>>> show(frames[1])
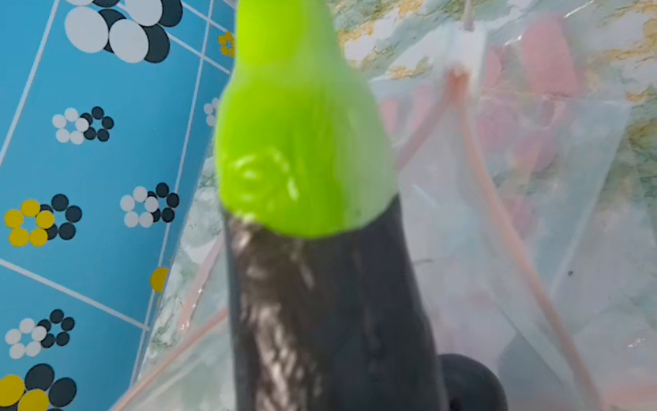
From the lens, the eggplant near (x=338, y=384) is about 80 millimeters away.
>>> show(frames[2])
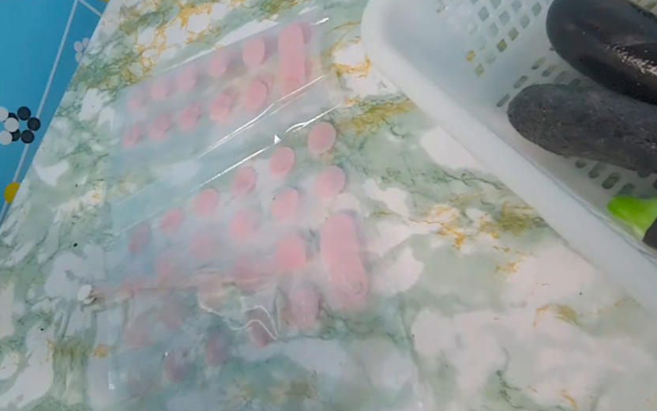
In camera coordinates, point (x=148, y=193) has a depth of 499 millimeters.
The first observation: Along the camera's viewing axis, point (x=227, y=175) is 85 millimeters out.
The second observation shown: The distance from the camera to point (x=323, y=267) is 378 millimeters.
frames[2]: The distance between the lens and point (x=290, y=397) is 353 millimeters.
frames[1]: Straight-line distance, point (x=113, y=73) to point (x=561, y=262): 497 millimeters.
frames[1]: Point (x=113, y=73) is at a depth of 583 millimeters.
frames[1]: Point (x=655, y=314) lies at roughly 259 millimeters from the camera.
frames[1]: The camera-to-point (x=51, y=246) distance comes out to 538 millimeters.
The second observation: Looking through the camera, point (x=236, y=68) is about 507 millimeters away.
